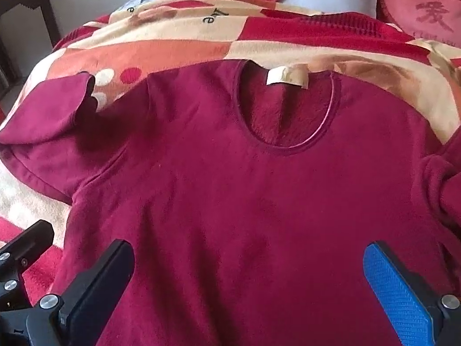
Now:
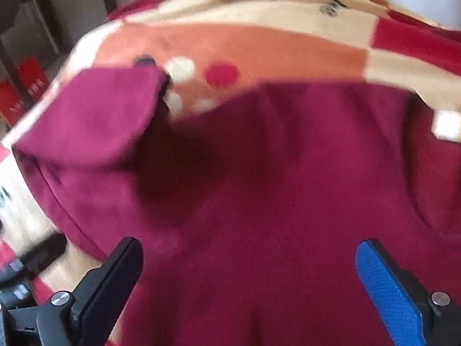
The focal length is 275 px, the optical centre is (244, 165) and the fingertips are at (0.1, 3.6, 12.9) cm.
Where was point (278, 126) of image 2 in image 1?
[161, 99]
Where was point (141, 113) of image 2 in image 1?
[79, 101]
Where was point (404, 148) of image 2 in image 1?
[240, 96]
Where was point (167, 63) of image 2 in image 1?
[96, 73]
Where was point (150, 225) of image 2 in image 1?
[86, 165]
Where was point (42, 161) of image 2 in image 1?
[15, 148]
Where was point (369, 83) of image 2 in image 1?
[222, 61]
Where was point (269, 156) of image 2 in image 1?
[155, 116]
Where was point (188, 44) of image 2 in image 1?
[111, 59]
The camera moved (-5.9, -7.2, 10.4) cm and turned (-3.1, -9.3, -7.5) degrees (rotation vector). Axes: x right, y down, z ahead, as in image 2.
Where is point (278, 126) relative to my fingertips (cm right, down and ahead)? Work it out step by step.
In image 1: (161, 99)
Lens distortion: too large to triangulate
Estimated depth ≈ 19.6 cm
Right of the camera = (x − centre x) × depth / focal length = (278 − 244) × 19.6 / 275 = 2.4 cm
Down from the camera = (y − centre y) × depth / focal length = (126 − 165) × 19.6 / 275 = -2.8 cm
From the fingertips = (right, down, depth) − fingertips = (2.4, -2.8, 19.6) − (0.1, 3.6, 12.9) = (2.3, -6.4, 6.7) cm
If I closed now, would that point be between the fingertips? no
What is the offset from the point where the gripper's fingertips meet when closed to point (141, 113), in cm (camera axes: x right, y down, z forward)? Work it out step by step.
In image 1: (79, 101)
Lens distortion: too large to triangulate
Estimated depth ≈ 17.8 cm
Right of the camera ≈ -7.1 cm
Down from the camera ≈ -3.6 cm
From the fingertips = (right, down, depth) − fingertips = (-7.1, -3.6, 17.8) − (0.1, 3.6, 12.9) = (-7.2, -7.2, 4.9) cm
If I closed now, would that point be between the fingertips? no
